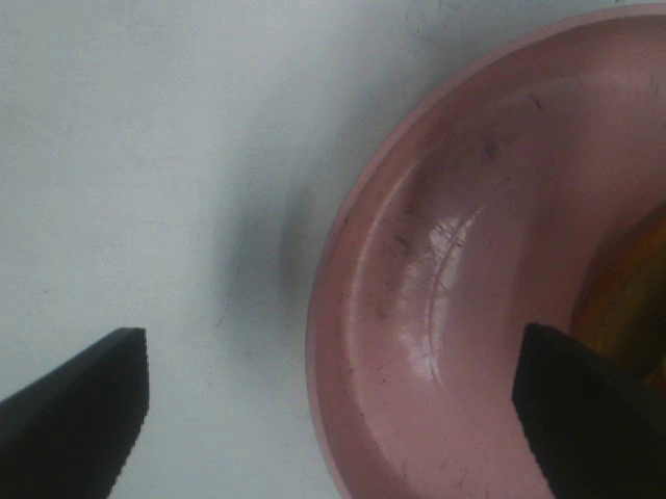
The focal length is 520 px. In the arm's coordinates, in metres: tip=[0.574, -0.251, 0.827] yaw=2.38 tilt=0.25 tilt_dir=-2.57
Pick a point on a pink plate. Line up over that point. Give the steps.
Pink plate: at (472, 226)
Going straight down, the gripper lands at: (323, 314)
Gap right in the image: about 0.051 m
Gap up in the image: about 0.026 m
Image right, in the arm's axes = (cos(yaw), sin(yaw)) = (cos(2.38), sin(2.38)) = (-0.724, 0.690)
Image up, in the arm's axes = (-sin(yaw), cos(yaw)) = (-0.690, -0.724)
Move = gap right * image right + gap up * image up = 0.051 * (-0.724, 0.690) + 0.026 * (-0.690, -0.724) = (-0.055, 0.016) m
Goal = tip + move = (0.574, -0.251) + (-0.055, 0.016) = (0.519, -0.235) m
Distance to move = sqrt((-0.055)^2 + 0.016^2) = 0.057 m
Already lined up (within 0.02 m)? 0.057 >= 0.02, so no
